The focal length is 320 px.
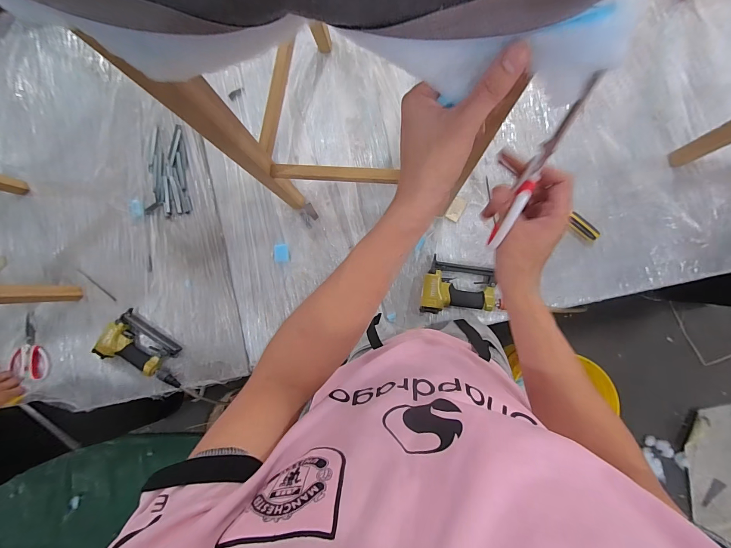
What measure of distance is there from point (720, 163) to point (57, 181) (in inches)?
66.68

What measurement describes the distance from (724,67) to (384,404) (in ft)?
3.661

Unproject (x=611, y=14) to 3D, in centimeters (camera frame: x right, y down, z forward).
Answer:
(15.7, -16.6, 20.7)

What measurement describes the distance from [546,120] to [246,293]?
2.830ft

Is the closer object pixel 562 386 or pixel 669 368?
pixel 562 386

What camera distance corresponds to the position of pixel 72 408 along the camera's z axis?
2.846 feet

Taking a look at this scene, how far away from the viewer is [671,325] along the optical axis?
128.0 cm

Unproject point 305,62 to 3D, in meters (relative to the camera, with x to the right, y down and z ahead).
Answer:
(-0.157, -0.557, 0.851)

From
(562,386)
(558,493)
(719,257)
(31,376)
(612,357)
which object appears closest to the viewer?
(558,493)

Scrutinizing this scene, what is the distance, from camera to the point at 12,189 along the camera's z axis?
902 mm

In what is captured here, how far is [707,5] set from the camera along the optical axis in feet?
2.512

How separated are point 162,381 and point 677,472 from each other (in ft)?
6.038

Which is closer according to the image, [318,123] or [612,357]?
[318,123]

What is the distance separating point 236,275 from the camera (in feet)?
2.775

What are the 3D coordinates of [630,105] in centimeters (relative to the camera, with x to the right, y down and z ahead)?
(63.2, -40.2, 77.1)

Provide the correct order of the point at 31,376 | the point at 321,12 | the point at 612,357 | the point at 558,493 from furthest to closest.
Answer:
the point at 612,357 → the point at 31,376 → the point at 321,12 → the point at 558,493

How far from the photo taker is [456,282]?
0.794 meters

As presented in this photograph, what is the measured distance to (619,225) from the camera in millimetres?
765

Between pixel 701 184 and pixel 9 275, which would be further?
pixel 9 275

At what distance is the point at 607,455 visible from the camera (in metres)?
0.321

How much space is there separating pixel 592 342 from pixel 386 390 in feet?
4.524

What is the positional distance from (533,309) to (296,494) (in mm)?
290

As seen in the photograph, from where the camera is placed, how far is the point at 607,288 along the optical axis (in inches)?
30.14
